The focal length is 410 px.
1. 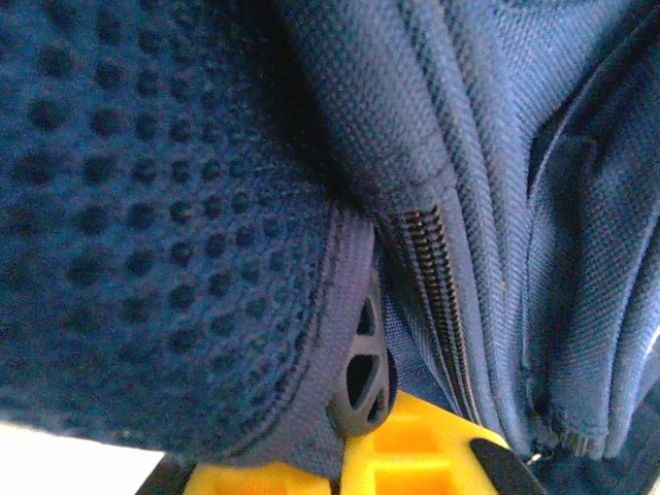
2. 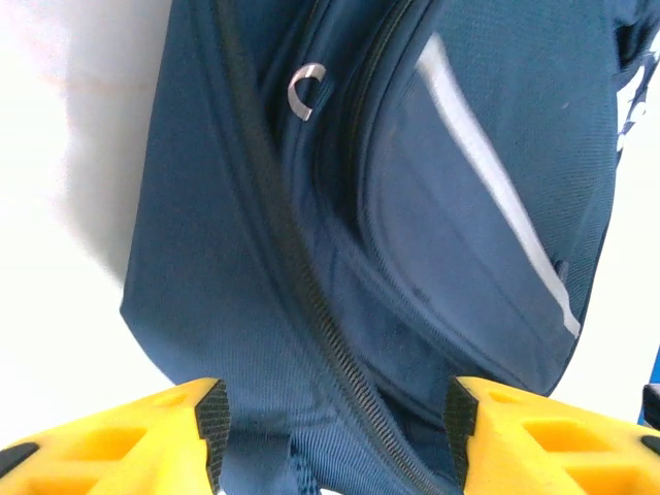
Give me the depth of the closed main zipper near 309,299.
~9.5cm
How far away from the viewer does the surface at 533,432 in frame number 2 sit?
~7.0cm
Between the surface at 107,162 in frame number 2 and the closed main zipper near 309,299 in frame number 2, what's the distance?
~7.4cm
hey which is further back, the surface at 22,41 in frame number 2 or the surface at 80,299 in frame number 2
the surface at 80,299 in frame number 2
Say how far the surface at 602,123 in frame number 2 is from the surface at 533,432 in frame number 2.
~20.4cm
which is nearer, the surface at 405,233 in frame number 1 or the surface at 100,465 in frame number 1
the surface at 405,233 in frame number 1
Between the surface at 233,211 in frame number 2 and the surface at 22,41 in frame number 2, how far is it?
~6.6cm
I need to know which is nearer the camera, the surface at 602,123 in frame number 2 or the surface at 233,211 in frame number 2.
the surface at 233,211 in frame number 2
